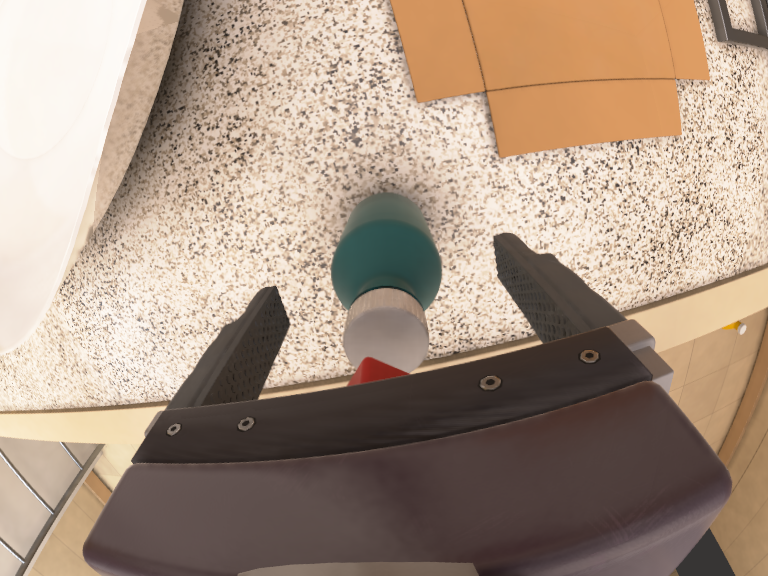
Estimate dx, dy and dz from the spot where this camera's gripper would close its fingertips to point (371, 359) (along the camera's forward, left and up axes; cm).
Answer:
(-8.8, 0.5, -2.2)

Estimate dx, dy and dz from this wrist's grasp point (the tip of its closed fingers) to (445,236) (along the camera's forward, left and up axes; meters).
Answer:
(0.097, -0.046, 0.036)

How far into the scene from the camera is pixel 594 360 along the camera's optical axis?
6.3cm

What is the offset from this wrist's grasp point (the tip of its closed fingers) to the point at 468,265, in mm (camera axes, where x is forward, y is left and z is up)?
(106, -66, 15)

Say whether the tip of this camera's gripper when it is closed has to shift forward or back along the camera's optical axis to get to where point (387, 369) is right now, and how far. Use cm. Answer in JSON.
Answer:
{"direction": "back", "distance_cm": 8.8}

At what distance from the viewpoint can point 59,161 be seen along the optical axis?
23.5cm

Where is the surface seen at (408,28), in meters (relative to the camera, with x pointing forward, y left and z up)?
(0.213, -0.017, 0.178)

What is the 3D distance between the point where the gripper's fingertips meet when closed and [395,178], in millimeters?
111

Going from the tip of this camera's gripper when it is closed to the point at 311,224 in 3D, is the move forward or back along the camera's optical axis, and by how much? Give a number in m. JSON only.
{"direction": "forward", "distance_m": 0.094}

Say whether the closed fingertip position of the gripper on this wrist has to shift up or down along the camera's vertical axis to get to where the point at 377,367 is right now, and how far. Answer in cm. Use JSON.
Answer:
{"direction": "down", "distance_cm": 2.4}

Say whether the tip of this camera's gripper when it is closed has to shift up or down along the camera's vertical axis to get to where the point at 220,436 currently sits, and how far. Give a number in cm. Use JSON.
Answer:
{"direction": "down", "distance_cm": 3.4}

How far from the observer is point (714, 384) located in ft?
4.860

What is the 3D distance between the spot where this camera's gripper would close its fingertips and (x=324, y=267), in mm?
119

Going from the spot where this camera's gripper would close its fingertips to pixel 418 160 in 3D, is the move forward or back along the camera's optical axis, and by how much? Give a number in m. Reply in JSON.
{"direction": "forward", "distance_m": 0.074}

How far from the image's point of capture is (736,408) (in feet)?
5.199

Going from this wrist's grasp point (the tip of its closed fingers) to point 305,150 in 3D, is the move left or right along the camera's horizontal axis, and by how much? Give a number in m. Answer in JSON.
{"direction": "left", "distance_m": 0.059}

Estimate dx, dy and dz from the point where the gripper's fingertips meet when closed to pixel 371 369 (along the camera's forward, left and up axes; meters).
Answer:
(-0.092, 0.005, -0.024)

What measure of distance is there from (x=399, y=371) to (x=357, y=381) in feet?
0.042
